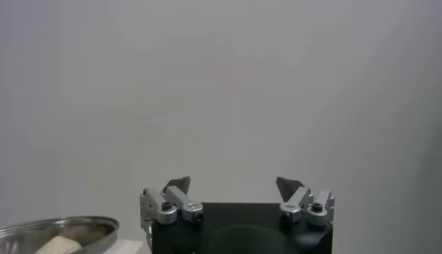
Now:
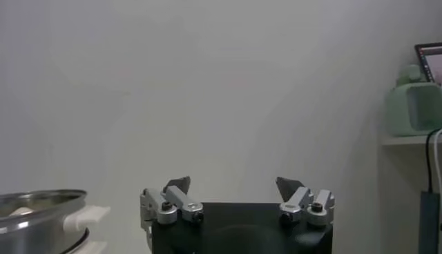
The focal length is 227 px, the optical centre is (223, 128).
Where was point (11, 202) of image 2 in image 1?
[47, 228]
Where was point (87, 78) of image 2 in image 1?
[120, 97]
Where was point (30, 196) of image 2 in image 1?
[65, 222]
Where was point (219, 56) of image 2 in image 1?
[254, 70]
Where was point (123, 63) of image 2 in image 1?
[156, 80]
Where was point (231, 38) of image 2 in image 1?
[267, 49]
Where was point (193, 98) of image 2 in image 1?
[227, 115]
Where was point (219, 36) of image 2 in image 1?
[254, 48]
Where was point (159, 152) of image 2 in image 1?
[192, 174]
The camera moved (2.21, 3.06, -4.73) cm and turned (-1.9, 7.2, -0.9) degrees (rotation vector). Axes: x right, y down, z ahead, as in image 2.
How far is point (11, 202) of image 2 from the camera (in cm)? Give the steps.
Same point in image 1: (47, 228)
Lens distortion: small
Corrected for the turn = (47, 228) rotated by (1.9, -7.2, 0.9) degrees = (-2, 227)
Shift in y = 227 - 202 = 25 px
Pixels from centre = 227 - 128 = 99 px
Depth = (focal length * move down - pixels from centre * move ahead) / shift = (227 * 3.06 - 99 * (-4.73)) / 25 = (694.62 - (-468.27)) / 25 = 1162.89 / 25 = 46.5 cm
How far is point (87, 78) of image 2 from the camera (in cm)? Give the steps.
Same point in image 1: (120, 97)
Lens distortion: small
Corrected for the turn = (120, 97) rotated by (1.9, -7.2, 0.9) degrees = (83, 85)
Shift in y = 85 - 78 = 7 px, too small to triangulate
Depth ~ 65.6 cm
